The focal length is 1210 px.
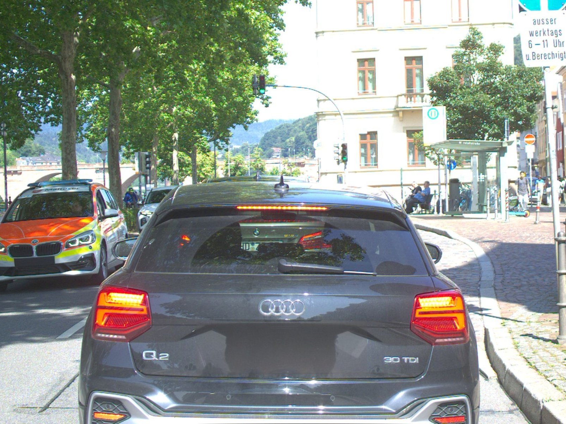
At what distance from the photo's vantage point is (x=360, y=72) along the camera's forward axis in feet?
226

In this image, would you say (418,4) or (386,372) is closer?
(386,372)

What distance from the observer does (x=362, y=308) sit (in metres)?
4.88

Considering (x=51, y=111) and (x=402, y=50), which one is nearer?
(x=51, y=111)

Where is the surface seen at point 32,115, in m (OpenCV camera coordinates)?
(-9.99, -3.83, 48.38)

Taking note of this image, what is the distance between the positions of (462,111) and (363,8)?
26.8 m

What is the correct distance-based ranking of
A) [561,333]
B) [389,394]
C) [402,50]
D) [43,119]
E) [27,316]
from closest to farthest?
[389,394] < [561,333] < [27,316] < [43,119] < [402,50]

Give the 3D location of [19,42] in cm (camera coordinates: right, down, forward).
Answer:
(-787, -502, 3628)

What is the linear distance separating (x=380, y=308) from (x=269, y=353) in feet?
1.77

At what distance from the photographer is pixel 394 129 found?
6866cm

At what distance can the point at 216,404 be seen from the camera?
4842 mm

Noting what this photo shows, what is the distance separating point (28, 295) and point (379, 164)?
52.3 meters

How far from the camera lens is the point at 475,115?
42.9m

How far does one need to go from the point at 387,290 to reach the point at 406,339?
0.72 feet

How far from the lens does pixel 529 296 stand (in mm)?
14588

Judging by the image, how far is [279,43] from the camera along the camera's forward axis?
159ft

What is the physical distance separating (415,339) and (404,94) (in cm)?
6434

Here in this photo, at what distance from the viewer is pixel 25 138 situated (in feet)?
161

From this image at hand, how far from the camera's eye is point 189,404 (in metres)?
4.85

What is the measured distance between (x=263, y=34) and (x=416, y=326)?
38733mm

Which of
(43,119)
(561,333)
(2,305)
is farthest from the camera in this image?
(43,119)

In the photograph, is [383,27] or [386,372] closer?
[386,372]

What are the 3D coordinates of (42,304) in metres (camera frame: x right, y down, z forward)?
(-3.15, 1.21, 15.93)
